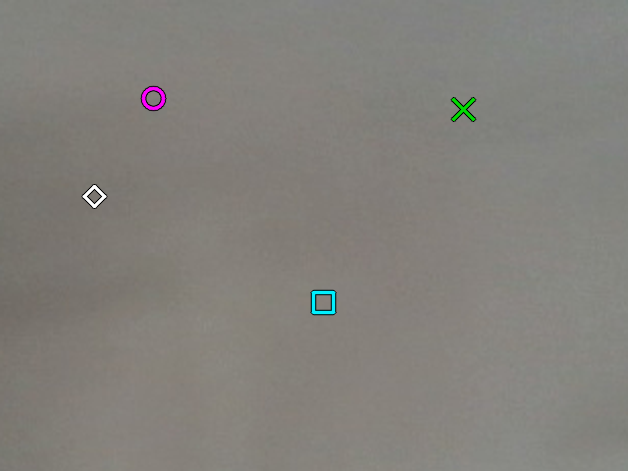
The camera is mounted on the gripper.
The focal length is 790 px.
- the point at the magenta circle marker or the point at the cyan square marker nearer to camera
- the point at the magenta circle marker
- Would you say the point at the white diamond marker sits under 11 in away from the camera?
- no
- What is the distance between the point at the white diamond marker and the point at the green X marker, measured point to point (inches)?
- roughly 9.9 in
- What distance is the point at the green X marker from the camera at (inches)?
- roughly 21.5 in
